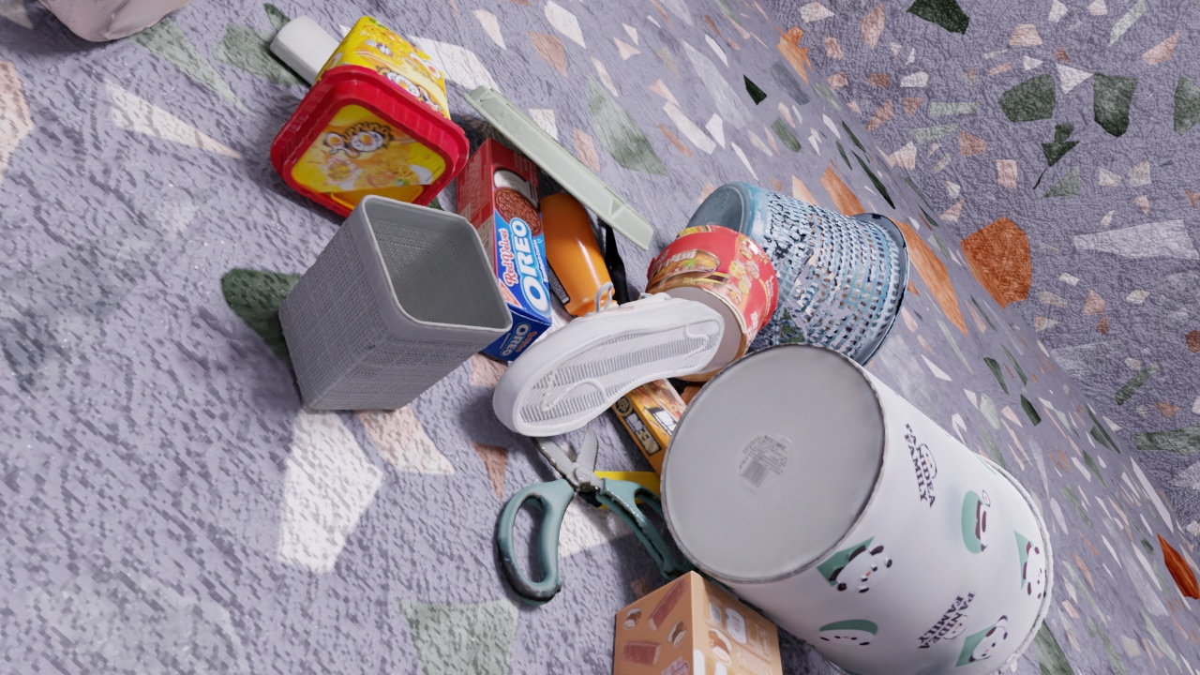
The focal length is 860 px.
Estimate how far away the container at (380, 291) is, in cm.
53.7
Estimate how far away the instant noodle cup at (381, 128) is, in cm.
64.3
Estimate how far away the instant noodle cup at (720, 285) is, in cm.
85.6
